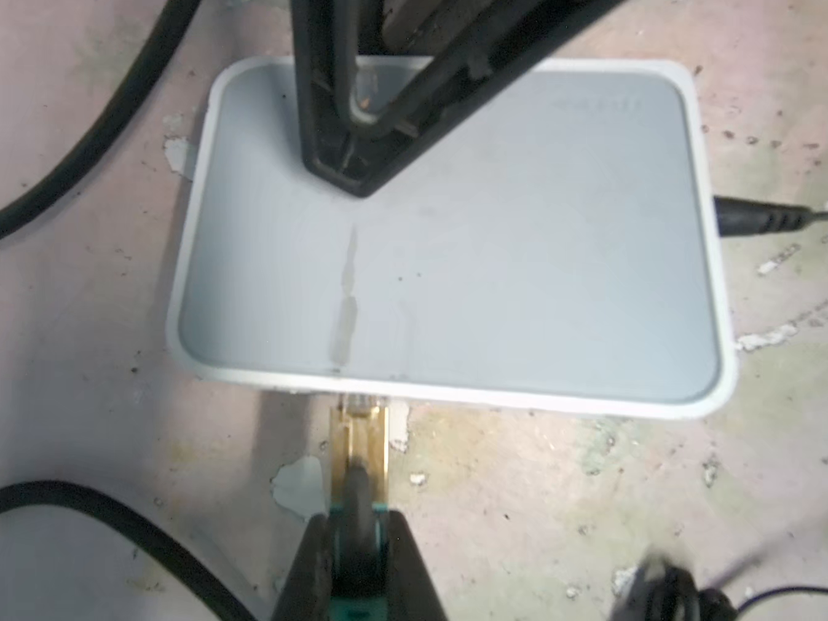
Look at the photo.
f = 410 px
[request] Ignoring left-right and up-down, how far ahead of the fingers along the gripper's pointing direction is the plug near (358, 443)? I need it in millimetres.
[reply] roughly 7mm
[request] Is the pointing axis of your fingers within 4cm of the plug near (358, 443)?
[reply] yep
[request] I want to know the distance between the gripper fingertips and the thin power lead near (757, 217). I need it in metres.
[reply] roughly 0.12m
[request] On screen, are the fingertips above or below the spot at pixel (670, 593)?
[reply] above
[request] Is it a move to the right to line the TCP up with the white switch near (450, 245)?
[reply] yep
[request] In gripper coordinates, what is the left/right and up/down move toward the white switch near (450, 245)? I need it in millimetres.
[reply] 23mm to the right / 53mm up
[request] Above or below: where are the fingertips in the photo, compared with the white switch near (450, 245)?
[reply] below
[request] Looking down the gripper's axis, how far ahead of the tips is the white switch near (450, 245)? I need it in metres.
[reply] roughly 0.03m
